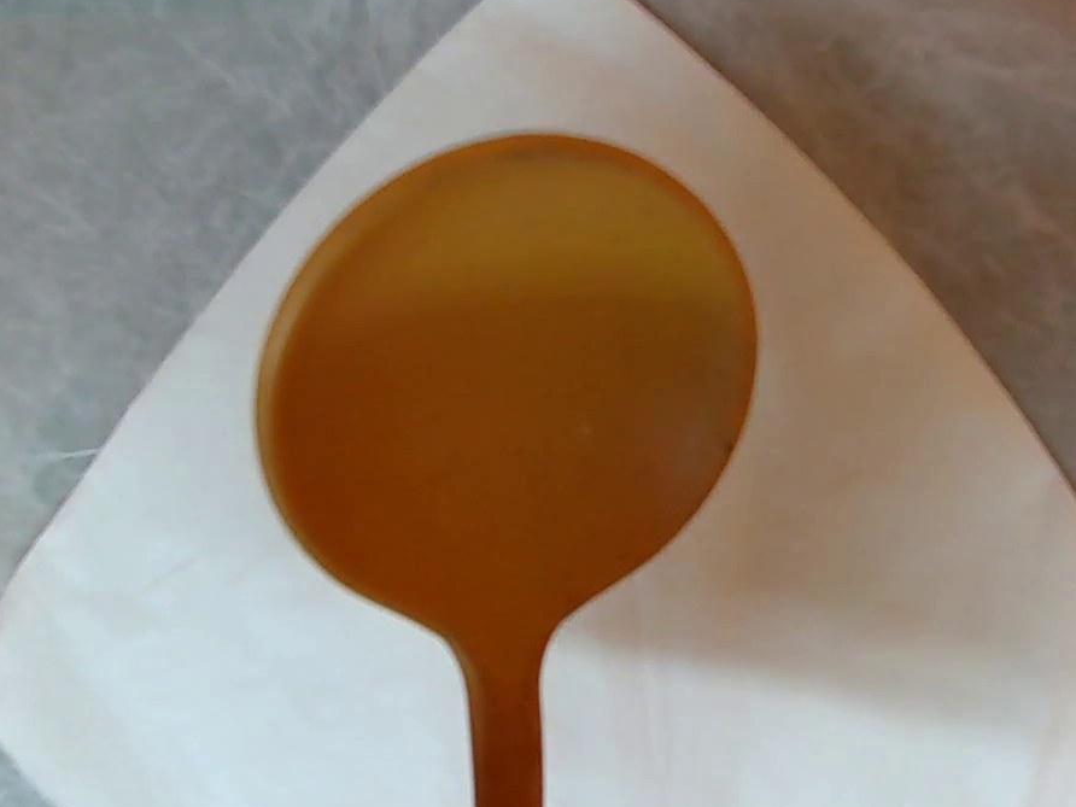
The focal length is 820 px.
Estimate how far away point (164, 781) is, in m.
0.16
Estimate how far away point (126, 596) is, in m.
0.15
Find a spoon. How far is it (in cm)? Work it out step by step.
Location: (509, 364)
Endpoints: (258, 400), (636, 567)
Apparent span = √((636 - 258)² + (567 - 400)²) = 413 px
Actual span ≈ 4.0 cm
Depth = focal length × actual span / apparent span = 820 × 4.0 / 413 = 7.9 cm
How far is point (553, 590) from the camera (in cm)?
7.8
